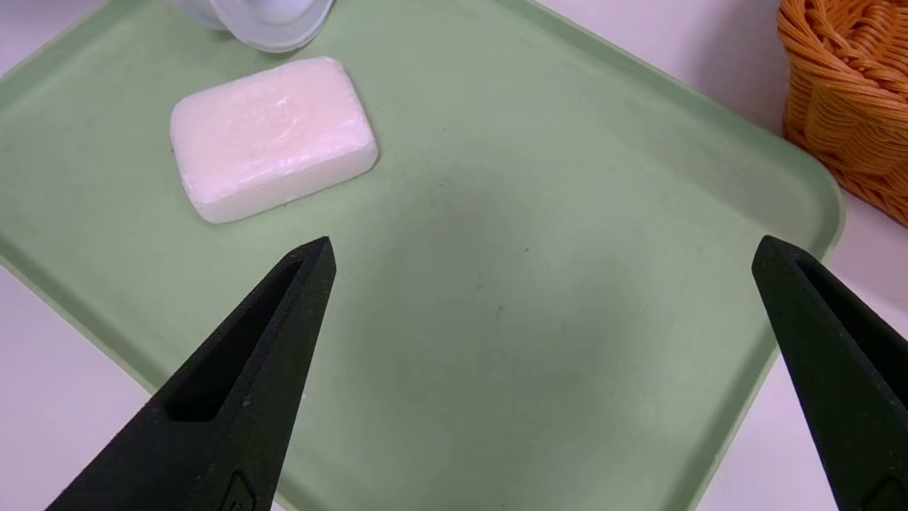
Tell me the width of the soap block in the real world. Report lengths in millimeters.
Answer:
85
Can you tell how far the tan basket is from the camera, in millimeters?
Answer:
200
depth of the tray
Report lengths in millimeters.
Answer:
274
